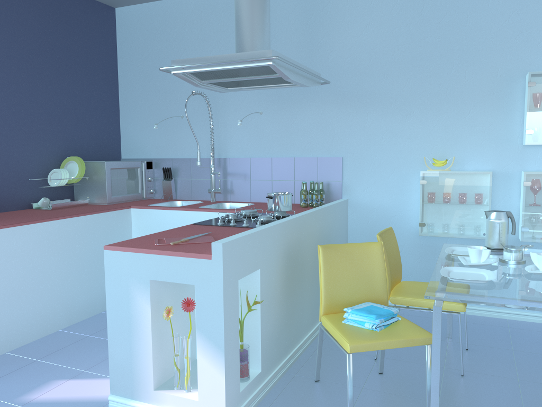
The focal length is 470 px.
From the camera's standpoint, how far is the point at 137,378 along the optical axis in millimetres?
2067

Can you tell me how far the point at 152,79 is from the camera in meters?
4.24

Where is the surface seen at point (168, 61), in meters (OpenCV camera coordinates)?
(-0.91, -1.25, 4.16)

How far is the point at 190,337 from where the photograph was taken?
79.5 inches

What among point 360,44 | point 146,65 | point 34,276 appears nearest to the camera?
point 34,276

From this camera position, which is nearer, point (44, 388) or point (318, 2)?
point (44, 388)

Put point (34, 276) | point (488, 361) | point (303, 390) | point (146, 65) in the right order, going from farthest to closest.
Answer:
point (146, 65) > point (34, 276) > point (488, 361) > point (303, 390)

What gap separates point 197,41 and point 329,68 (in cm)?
121

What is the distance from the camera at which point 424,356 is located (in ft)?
8.70

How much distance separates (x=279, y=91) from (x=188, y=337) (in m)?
2.34

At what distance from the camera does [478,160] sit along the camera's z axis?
3234 millimetres

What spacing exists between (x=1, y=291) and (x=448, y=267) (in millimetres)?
2456

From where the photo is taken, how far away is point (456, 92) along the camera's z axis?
3.25m

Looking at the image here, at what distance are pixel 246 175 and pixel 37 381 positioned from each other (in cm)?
215

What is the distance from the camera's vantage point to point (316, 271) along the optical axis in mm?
2948

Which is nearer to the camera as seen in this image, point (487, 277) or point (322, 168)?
point (487, 277)

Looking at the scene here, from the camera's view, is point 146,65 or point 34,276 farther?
point 146,65

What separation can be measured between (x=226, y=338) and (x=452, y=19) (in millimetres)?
2648

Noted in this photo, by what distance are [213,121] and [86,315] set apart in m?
1.84

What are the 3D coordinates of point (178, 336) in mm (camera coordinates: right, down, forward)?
(-405, 578, 2048)

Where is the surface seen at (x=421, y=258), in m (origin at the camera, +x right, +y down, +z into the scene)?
(1.11, 0.41, 3.45)

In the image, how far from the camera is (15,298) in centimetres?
280

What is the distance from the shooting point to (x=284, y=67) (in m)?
2.41
